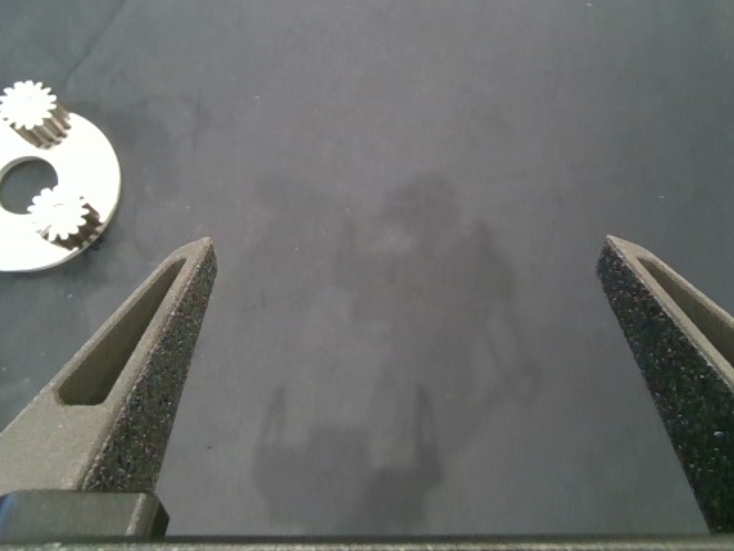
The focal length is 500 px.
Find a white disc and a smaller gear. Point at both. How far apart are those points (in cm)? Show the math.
White disc: pixel (3, 245), depth ~ 36.7 cm
Smaller gear: pixel (64, 215), depth ~ 35.0 cm
Gap across the image ~ 5.9 cm
Depth gap = 36.7 - 35.0 = 1.7 cm
Straight-line distance = sqrt(gap across the image**2 + depth gap**2) = sqrt(5.9**2 + 1.7**2) = 6.1 cm
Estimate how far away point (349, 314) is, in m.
0.39
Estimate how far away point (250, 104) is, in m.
0.42
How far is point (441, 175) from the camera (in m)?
0.42
